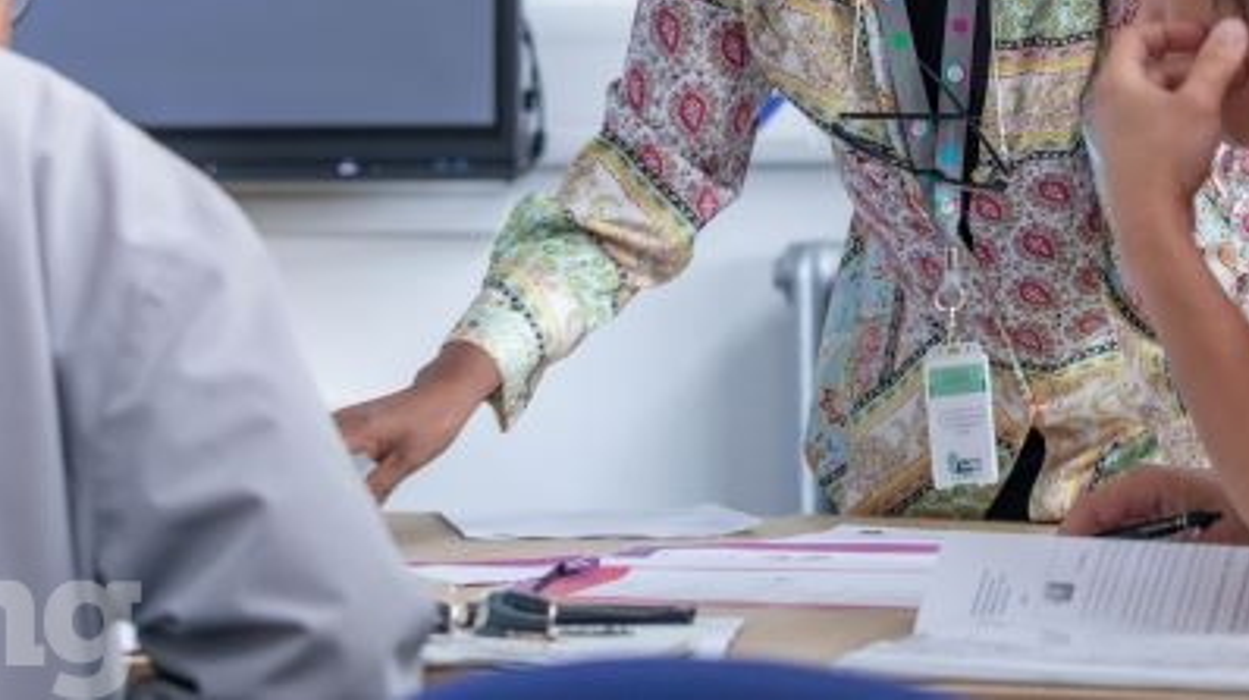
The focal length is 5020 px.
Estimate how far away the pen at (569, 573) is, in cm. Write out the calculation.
Edges: (531, 589), (595, 556)
Real size across the line of sight ≈ 5.0 cm
Apparent size = sqrt((595 - 531)^2 + (589 - 556)^2) = 72 px
Distance = focal length * real size / apparent size = 5020 * 5.0 / 72 = 348.6 cm
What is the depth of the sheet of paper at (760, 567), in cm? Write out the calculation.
Edges: (577, 579), (928, 583)
Real size across the line of sight ≈ 24.2 cm
Apparent size = sqrt((928 - 577)^2 + (583 - 579)^2) = 351 px
Distance = focal length * real size / apparent size = 5020 * 24.2 / 351 = 346.1 cm
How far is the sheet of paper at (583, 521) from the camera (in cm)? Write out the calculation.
Edges: (455, 529), (762, 519)
Real size across the line of sight ≈ 22.8 cm
Apparent size = sqrt((762 - 455)^2 + (529 - 519)^2) = 307 px
Distance = focal length * real size / apparent size = 5020 * 22.8 / 307 = 372.8 cm
